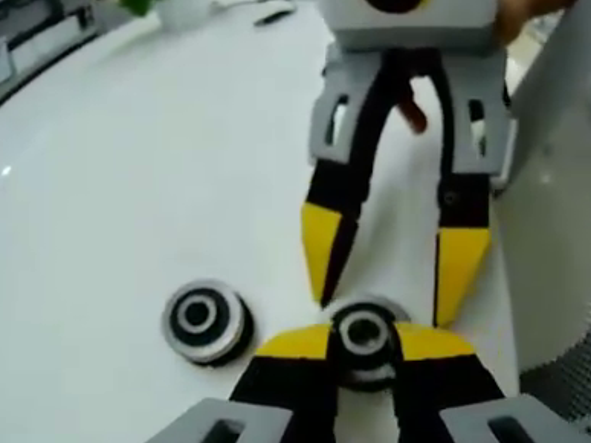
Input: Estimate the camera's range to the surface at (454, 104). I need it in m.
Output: 0.120 m
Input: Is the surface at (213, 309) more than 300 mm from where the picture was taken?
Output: No
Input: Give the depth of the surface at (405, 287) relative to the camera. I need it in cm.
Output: 15.7 cm
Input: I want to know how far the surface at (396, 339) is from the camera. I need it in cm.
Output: 10.4 cm
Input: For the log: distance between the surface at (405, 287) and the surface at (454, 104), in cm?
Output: 9.3 cm
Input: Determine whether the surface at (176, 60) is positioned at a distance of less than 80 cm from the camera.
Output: Yes
